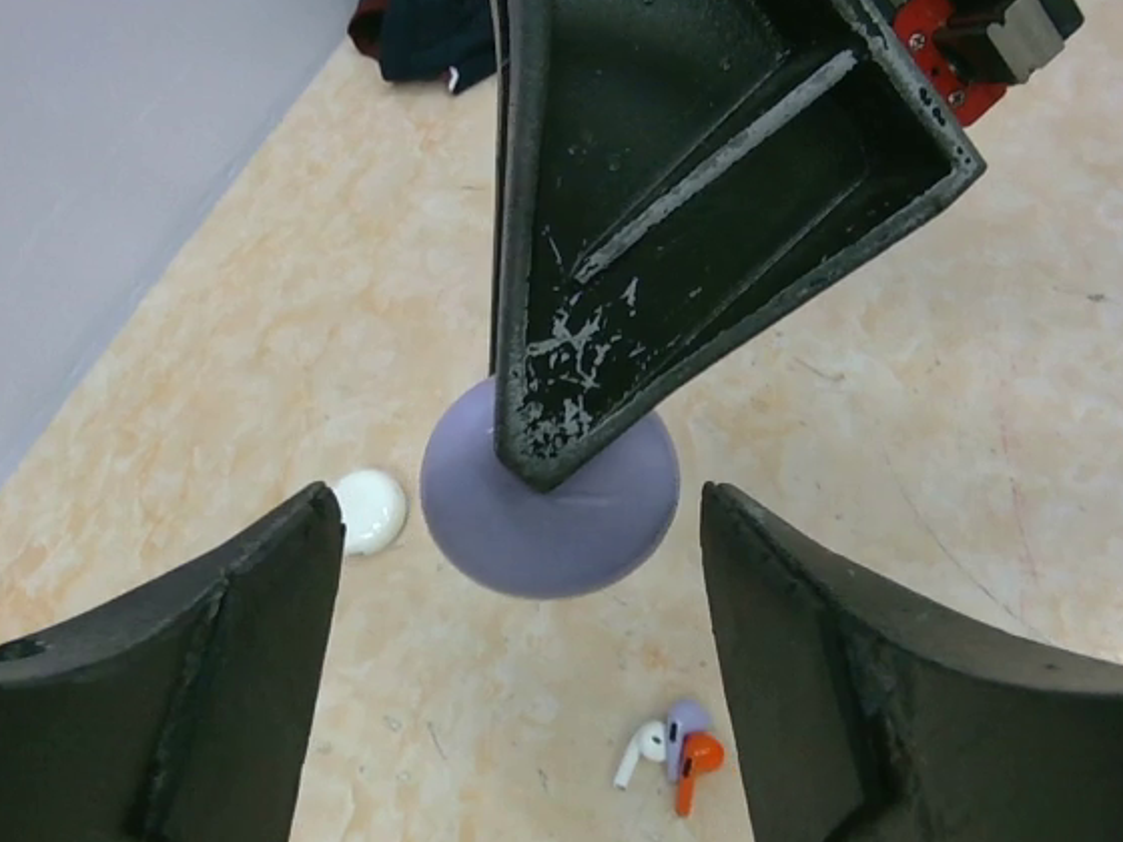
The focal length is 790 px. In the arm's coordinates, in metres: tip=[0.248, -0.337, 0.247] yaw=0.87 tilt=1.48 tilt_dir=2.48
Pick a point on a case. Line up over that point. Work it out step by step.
Case: pixel (548, 512)
Going straight down, the gripper lands at: (522, 505)
Offset right in the image ≈ 0.009 m
Offset up in the image ≈ -0.008 m
Image right, in the arm's axes = (cos(yaw), sin(yaw)) = (cos(0.87), sin(0.87)) = (0.645, 0.764)
Image up, in the arm's axes = (-sin(yaw), cos(yaw)) = (-0.764, 0.645)
Move = offset right × image right + offset up × image up = 0.009 × (0.645, 0.764) + (-0.008) × (-0.764, 0.645) = (0.012, 0.002) m
New position = tip + move = (0.248, -0.337) + (0.012, 0.002) = (0.260, -0.335) m
Distance to move = √(0.012² + 0.002²) = 0.012 m
Lined up before the move (within 0.02 m)? 0.012 < 0.02, so yes
